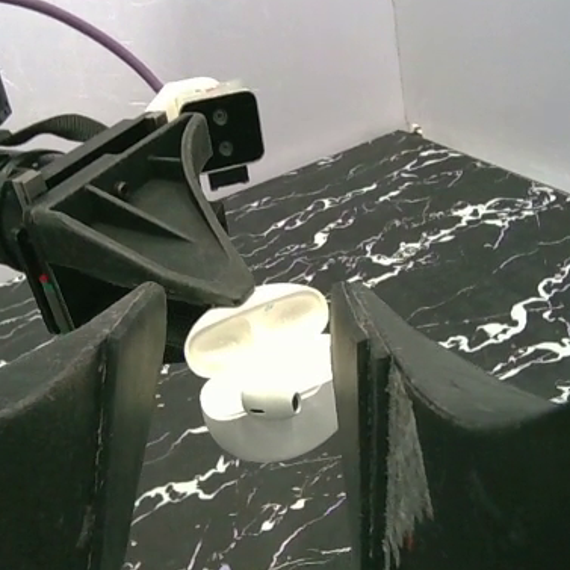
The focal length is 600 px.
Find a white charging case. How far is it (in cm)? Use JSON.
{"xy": [263, 351], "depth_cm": 18.0}
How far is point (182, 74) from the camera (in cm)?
71.2
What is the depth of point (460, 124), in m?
0.765
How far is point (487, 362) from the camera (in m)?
0.427
